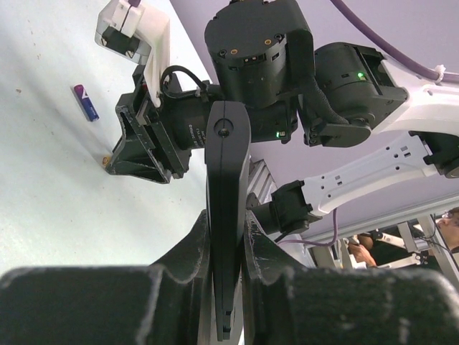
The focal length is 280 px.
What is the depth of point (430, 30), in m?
0.624
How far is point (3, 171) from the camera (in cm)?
22.9
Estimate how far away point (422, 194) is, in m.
0.761
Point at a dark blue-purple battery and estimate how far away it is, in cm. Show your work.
Pixel: (82, 95)
Edges: (76, 85), (95, 121)
Span in the image = sqrt((95 - 76)^2 + (121 - 85)^2) = 41 px
Physical span ≈ 4.5 cm
Distance = focal length * physical span / span in the image = 280 * 4.5 / 41 = 30.7 cm
